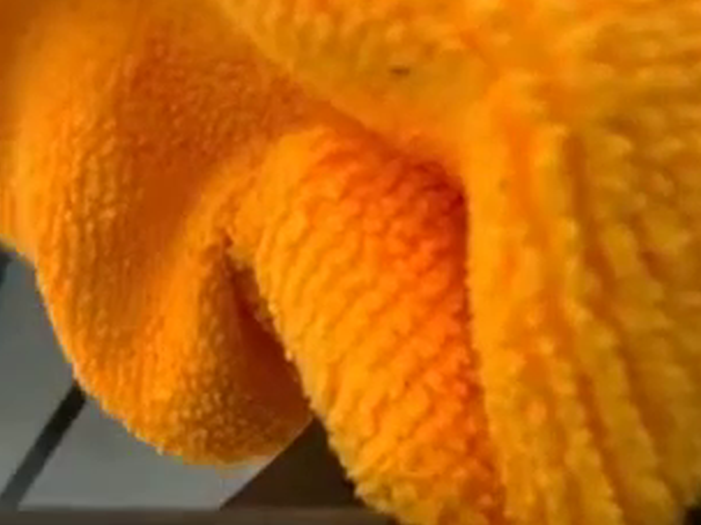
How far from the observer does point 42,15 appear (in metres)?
0.079

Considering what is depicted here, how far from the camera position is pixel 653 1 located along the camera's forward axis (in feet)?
0.199

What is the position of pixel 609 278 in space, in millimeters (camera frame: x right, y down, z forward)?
(21, 1, 60)

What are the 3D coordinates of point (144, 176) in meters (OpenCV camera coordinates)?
(-0.023, -0.009, 0.083)

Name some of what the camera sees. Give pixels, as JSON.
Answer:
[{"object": "orange towel", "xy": [556, 500]}]

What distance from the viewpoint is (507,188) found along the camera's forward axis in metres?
0.062

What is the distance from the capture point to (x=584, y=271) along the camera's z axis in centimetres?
6.0

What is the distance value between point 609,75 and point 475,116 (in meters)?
0.011

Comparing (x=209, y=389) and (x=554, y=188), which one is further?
(x=209, y=389)

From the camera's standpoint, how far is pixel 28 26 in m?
0.081

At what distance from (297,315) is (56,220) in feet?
0.111

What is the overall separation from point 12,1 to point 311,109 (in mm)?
35

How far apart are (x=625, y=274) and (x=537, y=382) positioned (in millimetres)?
11

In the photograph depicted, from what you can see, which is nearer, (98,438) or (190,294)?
(190,294)

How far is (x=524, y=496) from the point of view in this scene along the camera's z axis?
0.203 feet

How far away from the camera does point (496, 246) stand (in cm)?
6.2

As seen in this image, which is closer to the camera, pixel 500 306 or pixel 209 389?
pixel 500 306

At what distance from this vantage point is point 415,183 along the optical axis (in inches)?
2.70
